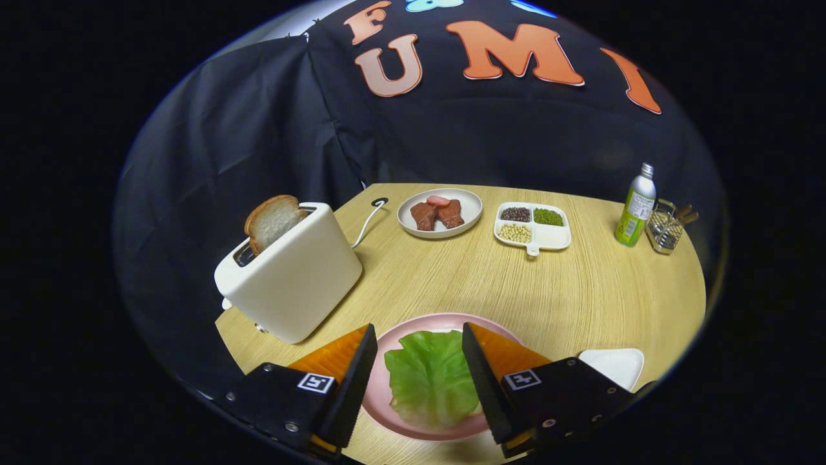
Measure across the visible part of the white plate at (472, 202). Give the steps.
True size ~ 20.7 cm
Edge pixels: (397, 218), (481, 208)
Size in the image = sqrt((481 - 397)**2 + (218 - 208)**2) = 85 px
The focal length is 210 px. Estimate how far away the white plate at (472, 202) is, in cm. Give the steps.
Distance = focal length * true size / size in the image = 210 * 20.7 / 85 = 51.1 cm
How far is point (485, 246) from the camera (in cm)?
39.4
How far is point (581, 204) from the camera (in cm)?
44.2
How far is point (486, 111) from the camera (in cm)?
52.4
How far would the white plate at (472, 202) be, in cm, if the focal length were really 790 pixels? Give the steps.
Distance = focal length * true size / size in the image = 790 * 20.7 / 85 = 192.4 cm
